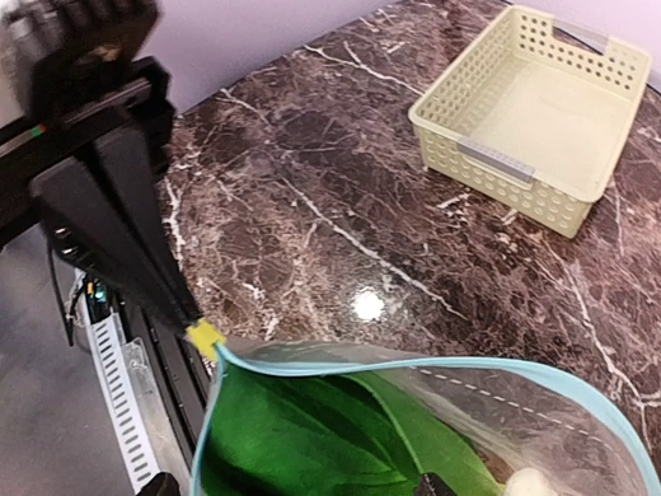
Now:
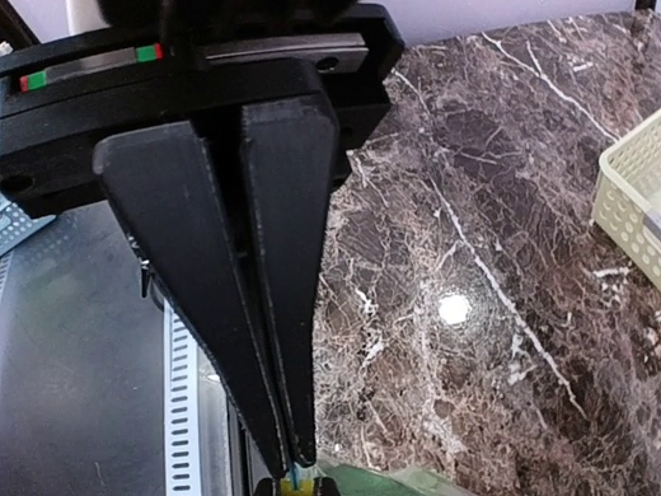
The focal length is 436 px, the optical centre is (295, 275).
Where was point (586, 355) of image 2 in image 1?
[450, 271]
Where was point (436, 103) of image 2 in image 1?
[275, 116]
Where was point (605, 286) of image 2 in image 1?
[451, 213]
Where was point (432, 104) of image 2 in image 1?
[272, 118]
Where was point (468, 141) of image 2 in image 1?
[307, 138]
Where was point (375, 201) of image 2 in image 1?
[241, 210]
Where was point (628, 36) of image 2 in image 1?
[434, 9]
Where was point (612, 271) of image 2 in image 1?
[453, 200]
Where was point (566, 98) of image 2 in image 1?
[384, 77]
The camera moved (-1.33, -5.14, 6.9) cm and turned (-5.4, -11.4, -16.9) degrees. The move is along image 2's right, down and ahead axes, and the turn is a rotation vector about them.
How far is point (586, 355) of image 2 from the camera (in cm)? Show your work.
In image 1: (450, 271)
Lens distortion: too large to triangulate
Depth by eye ≈ 30.4 cm
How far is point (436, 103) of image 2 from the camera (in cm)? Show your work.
In image 1: (275, 116)
Lens distortion: too large to triangulate
Depth by eye ≈ 49.2 cm
